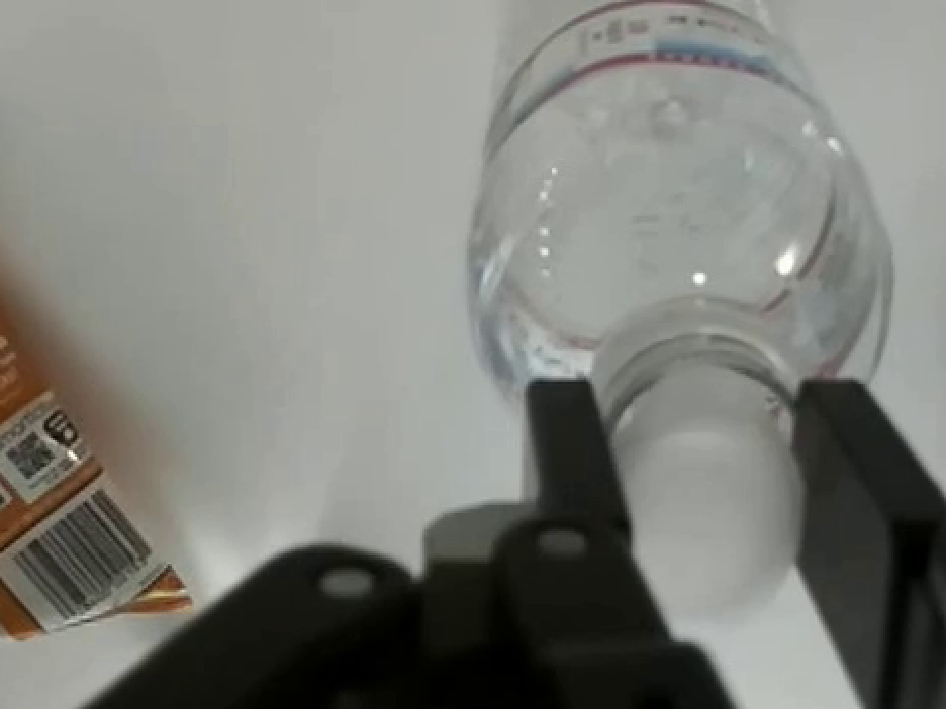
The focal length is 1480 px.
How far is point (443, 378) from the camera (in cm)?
38.8
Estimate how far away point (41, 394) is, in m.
0.376
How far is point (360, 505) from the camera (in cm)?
40.6
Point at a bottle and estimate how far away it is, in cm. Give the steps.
Pixel: (678, 245)
Edges: (488, 365), (856, 162)
Span in the image = √((856 − 488)² + (365 − 162)²) = 420 px
Physical span ≈ 6.1 cm
Distance = focal length × physical span / span in the image = 1480 × 6.1 / 420 = 21.5 cm
